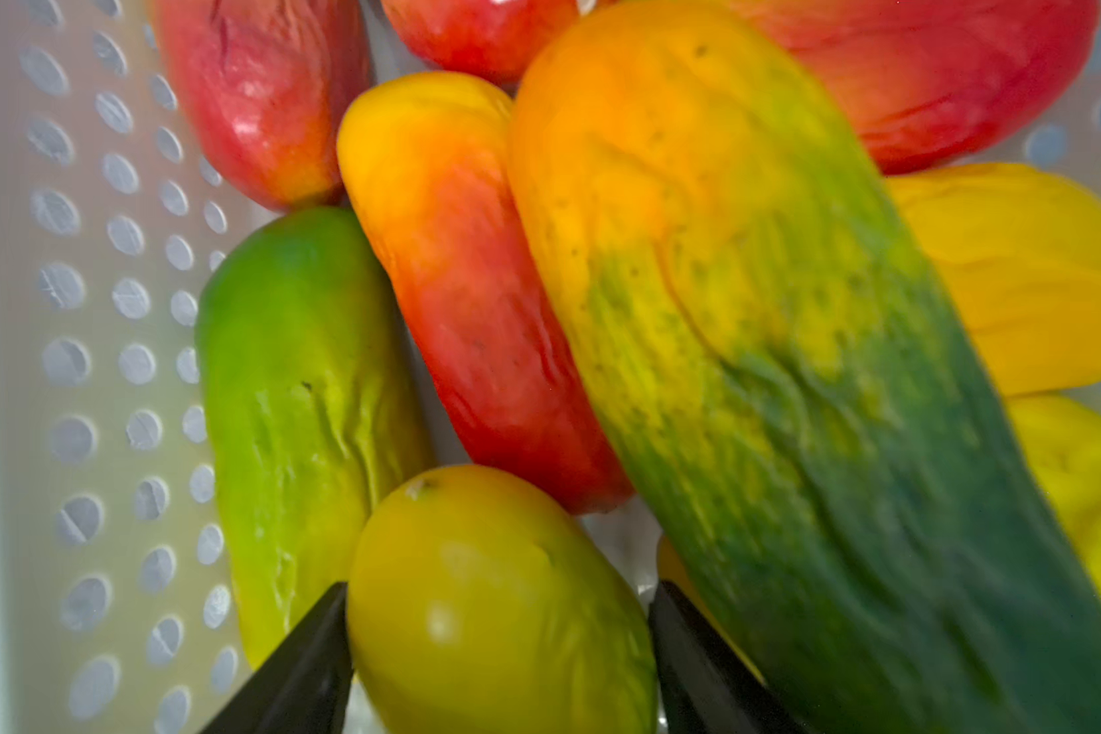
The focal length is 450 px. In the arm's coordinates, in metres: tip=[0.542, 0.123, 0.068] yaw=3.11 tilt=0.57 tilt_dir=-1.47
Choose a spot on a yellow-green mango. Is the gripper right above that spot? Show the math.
Yellow-green mango: pixel (486, 650)
Where the gripper would land: (508, 606)
Offset right in the image ≈ 0.000 m
Offset up in the image ≈ 0.006 m (measured parallel to the ground, though from here the point appears below the landing spot)
Image right, in the arm's axes = (cos(yaw), sin(yaw)) = (cos(3.11), sin(3.11)) = (-1.000, 0.032)
Image up, in the arm's axes = (-sin(yaw), cos(yaw)) = (-0.032, -1.000)
Move = offset right · image right + offset up · image up = 0.000 · (-1.000, 0.032) + 0.006 · (-0.032, -1.000) = (0.000, -0.006) m
New position = tip + move = (0.542, 0.123) + (0.000, -0.006) = (0.542, 0.117) m
Length of the move = √(0.000² + (-0.006)²) = 0.006 m
Lined up (within 0.02 m)? 0.006 < 0.02, so yes
